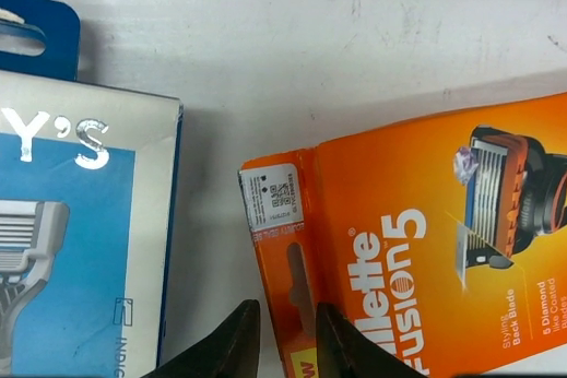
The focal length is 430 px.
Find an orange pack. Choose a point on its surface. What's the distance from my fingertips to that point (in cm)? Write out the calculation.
Where the fingertips would meet: pixel (280, 304), depth ≈ 14.9 cm
Orange pack: pixel (471, 235), depth ≈ 15.3 cm
Ahead = object depth - fingertip depth = 15.3 - 14.9 = 0.4 cm
Right of the fingertips ≈ 6.8 cm
Down from the fingertips ≈ -2.4 cm
Distance = √(ahead² + right² + down²) = √(0.4² + 6.8² + (-2.4)²) = 7.2 cm
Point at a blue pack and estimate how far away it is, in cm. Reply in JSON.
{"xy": [58, 166], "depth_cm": 11.0}
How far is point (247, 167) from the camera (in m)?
0.132
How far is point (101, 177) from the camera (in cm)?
11.3
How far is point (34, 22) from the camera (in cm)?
11.5
